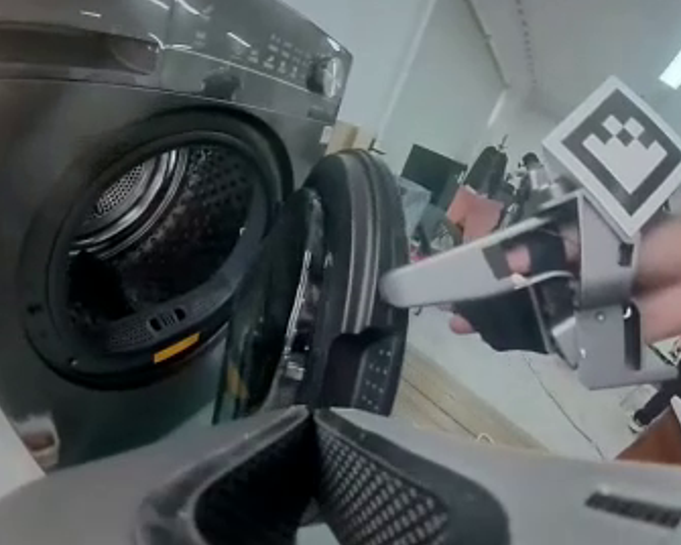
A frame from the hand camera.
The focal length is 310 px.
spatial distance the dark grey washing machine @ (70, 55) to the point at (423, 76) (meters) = 2.8
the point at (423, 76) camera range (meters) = 2.3
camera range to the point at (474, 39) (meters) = 2.7
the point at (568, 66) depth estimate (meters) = 3.1
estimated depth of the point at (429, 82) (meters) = 2.5
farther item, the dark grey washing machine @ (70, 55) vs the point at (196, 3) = point at (196, 3)
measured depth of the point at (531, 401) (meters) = 1.8
